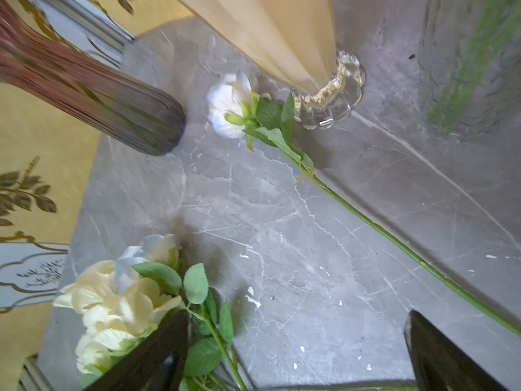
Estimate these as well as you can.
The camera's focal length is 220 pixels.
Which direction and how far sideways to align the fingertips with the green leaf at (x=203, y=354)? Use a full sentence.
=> The left/right displacement of the green leaf at (x=203, y=354) relative to the tool tip is 10.7 centimetres to the left.
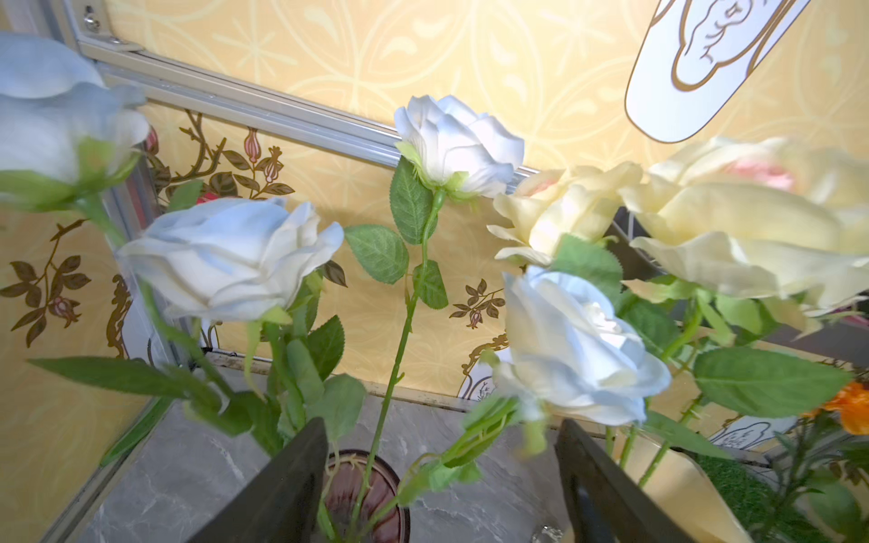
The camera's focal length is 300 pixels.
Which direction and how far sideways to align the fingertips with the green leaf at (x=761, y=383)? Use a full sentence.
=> The left/right displacement of the green leaf at (x=761, y=383) relative to the tool tip is 15.8 centimetres to the right.
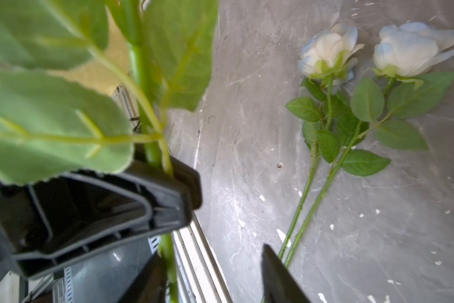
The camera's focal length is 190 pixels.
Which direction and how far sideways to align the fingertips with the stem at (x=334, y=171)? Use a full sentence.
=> The left/right displacement of the stem at (x=334, y=171) relative to the tool tip is 17.1 centimetres to the right.
